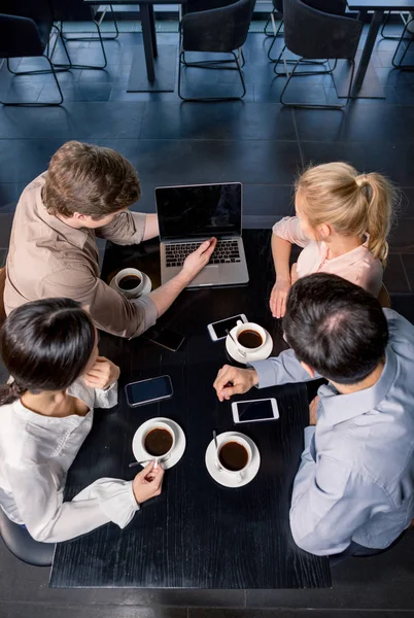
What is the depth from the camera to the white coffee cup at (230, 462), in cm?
132.8
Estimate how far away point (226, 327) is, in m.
1.655
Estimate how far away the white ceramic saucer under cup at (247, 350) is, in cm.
159.1
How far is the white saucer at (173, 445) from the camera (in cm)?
138.1
